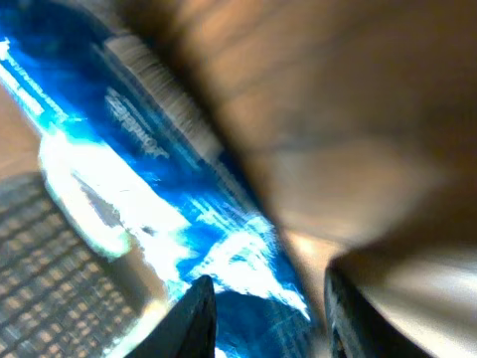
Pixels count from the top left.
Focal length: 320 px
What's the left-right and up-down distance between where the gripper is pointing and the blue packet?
1.7 in left and 2.1 in up

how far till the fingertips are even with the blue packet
0.6 in

